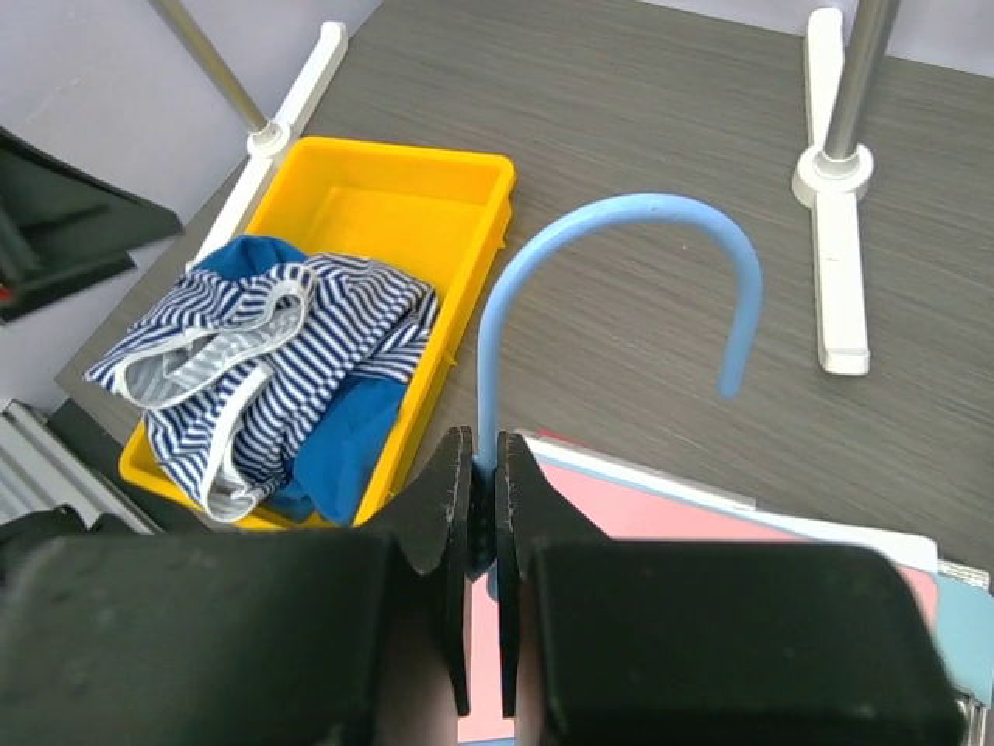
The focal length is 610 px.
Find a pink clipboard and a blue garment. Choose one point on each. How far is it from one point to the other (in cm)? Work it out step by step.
Pink clipboard: pixel (626, 512), depth ~ 43.8 cm
Blue garment: pixel (239, 361), depth ~ 45.1 cm
Offset in the image plane ~ 30.5 cm
Depth offset = 45.1 - 43.8 = 1.3 cm
Total distance = sqrt(offset in the image plane**2 + depth offset**2) = sqrt(30.5**2 + 1.3**2) = 30.5 cm
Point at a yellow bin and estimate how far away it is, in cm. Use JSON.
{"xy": [426, 210], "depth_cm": 62.0}
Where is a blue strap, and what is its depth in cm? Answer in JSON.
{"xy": [632, 209], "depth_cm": 8.4}
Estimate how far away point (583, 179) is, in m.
0.59
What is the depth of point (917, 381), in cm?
44.5
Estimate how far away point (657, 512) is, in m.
0.43
